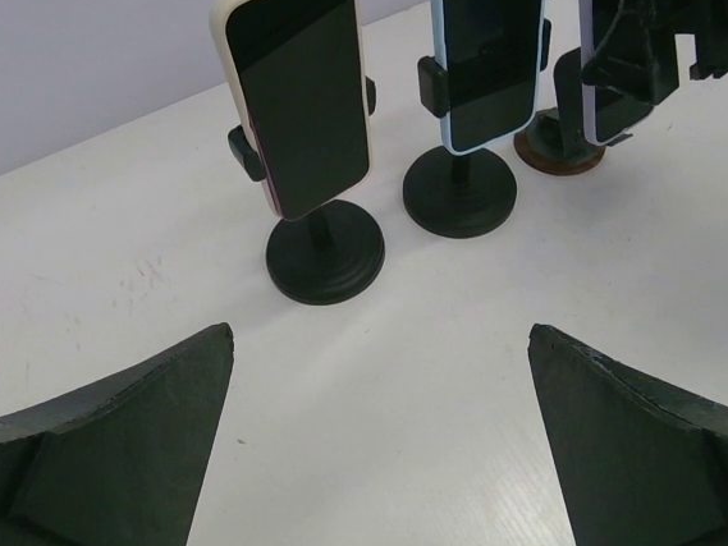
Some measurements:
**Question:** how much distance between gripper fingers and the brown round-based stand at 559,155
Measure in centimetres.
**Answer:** approx 42.1 cm

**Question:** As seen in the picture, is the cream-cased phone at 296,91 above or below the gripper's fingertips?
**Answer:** The cream-cased phone at 296,91 appears above the gripper's fingertips in the picture.

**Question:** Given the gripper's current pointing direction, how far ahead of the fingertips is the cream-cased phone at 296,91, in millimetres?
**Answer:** About 160 mm along the axis.

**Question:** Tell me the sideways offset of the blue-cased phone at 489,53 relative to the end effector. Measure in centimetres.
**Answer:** It's 6.8 cm to the right.

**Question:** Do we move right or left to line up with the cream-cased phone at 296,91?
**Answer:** From what I can see, left.

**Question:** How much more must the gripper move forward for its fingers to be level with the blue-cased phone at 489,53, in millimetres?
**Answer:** 234 mm in the pointing direction.

